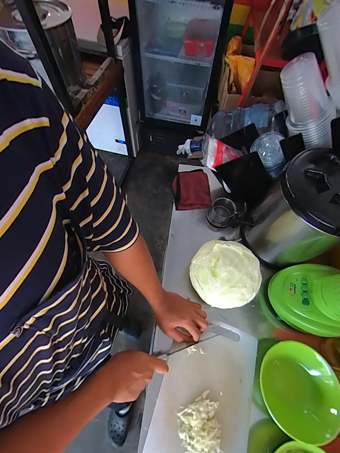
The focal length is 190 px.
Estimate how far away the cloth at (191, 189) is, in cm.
70.9
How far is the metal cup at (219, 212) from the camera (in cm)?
65.9
